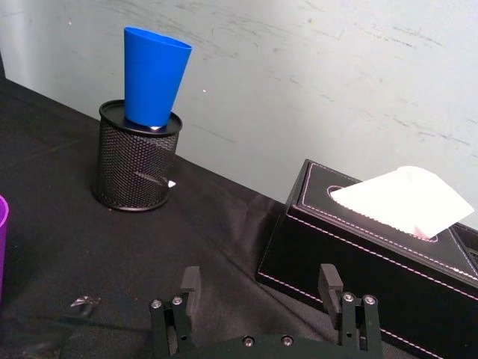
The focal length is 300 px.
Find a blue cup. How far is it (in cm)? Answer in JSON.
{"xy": [157, 57], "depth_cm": 25.9}
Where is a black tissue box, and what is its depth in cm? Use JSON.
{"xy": [422, 280], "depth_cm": 23.8}
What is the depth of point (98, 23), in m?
0.733
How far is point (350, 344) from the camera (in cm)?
11.9
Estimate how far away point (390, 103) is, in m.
0.578
